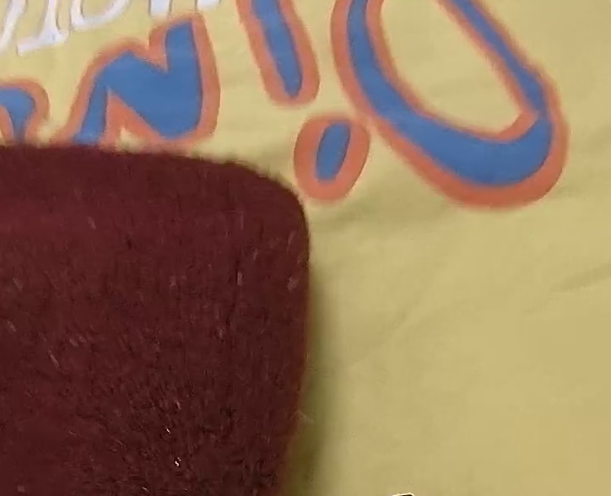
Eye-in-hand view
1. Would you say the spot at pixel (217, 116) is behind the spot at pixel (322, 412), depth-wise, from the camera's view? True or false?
true
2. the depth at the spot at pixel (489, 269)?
8.6 in
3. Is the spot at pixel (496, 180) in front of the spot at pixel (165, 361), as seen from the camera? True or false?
false
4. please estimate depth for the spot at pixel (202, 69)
10.6 in
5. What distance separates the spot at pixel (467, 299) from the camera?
8.3 in
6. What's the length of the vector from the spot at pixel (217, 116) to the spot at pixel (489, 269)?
5.7 in
